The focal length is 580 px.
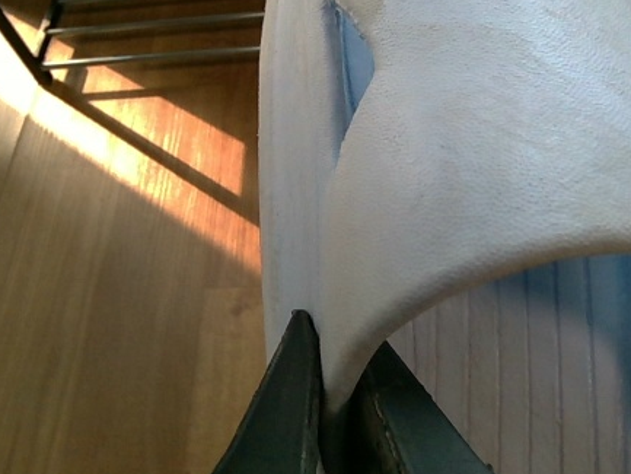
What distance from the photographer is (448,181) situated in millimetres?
70

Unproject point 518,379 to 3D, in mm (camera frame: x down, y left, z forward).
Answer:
(35, -50, 148)

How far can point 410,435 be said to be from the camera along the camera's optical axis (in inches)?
2.73

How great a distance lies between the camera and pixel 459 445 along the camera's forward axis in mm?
68

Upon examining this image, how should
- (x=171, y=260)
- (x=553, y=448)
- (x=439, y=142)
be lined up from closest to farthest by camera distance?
(x=439, y=142) < (x=553, y=448) < (x=171, y=260)

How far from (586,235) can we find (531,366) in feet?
0.30

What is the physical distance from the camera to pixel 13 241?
0.62 m

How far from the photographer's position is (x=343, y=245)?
81 millimetres

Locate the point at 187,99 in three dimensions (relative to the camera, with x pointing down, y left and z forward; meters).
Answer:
(-0.167, 0.156, 0.690)

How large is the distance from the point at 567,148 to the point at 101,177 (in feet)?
2.11

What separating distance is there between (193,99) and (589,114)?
66.0 cm

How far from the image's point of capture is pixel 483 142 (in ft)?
0.23

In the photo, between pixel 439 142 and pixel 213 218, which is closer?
pixel 439 142

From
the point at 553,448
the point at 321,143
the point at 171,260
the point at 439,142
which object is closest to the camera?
the point at 439,142

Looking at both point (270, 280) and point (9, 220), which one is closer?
point (270, 280)

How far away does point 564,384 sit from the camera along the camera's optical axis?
0.14 meters

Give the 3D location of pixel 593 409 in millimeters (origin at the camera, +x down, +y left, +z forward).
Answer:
(40, -65, 141)

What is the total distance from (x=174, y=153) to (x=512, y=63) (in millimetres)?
613

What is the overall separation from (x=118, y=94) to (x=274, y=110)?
2.123ft

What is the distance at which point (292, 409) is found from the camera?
0.07 metres

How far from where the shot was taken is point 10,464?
51.6 cm

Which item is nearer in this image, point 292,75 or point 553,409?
point 292,75

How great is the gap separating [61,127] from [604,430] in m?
0.69
